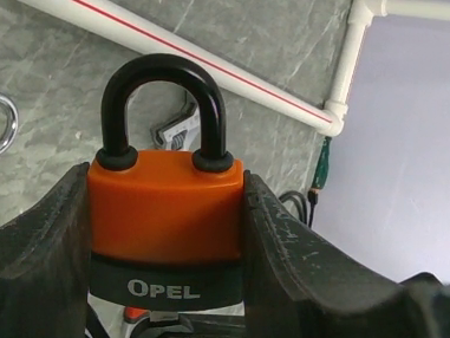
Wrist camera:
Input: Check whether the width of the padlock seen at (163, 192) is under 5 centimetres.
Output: yes
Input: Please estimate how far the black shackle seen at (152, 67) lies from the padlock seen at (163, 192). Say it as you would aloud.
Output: three centimetres
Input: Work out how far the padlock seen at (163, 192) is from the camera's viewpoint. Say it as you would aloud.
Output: thirteen centimetres
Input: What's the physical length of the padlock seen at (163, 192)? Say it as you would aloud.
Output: seven centimetres
